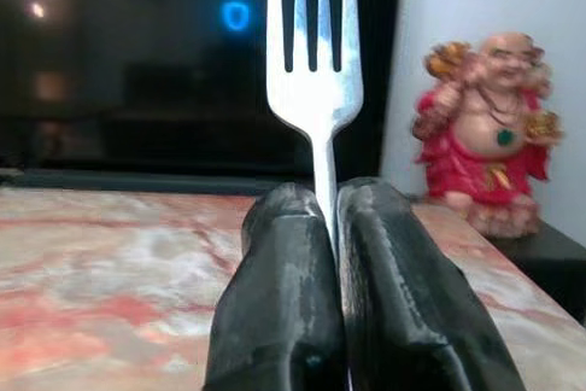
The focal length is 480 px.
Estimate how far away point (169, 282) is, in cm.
48.7
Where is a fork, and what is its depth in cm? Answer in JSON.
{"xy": [316, 101], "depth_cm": 11.2}
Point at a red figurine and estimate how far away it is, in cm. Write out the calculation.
Pixel: (487, 132)
Edges: (471, 47), (506, 237)
Apparent size = √((506 − 471)² + (237 − 47)²) = 193 px
Real size ≈ 44.3 cm
Depth = focal length × real size ÷ apparent size = 480 × 44.3 ÷ 193 = 110.2 cm
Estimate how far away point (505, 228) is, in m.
1.099
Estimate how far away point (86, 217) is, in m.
0.674
